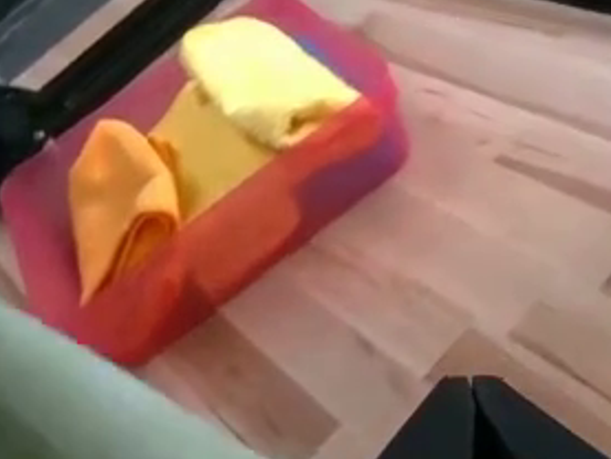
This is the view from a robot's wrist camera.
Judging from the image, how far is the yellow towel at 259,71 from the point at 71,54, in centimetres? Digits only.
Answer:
40.5
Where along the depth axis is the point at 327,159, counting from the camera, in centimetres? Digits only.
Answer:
43.5
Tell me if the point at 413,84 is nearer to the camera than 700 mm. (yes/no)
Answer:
yes
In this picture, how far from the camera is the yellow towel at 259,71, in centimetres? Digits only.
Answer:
46.8
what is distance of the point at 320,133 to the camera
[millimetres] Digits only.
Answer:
423
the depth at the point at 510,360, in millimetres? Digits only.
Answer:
342
